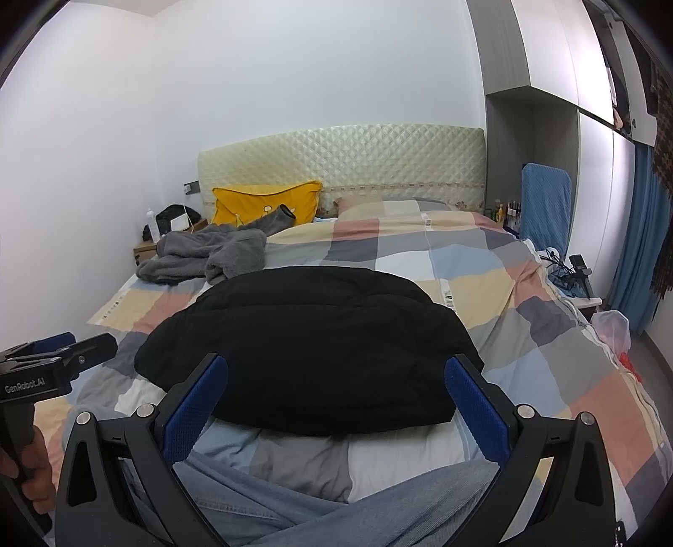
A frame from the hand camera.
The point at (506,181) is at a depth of 122 centimeters.
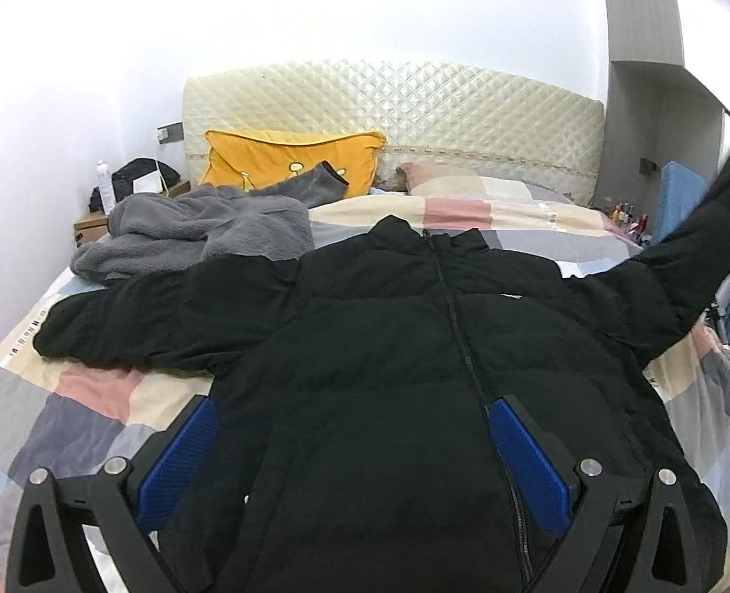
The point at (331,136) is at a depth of 100 centimeters.
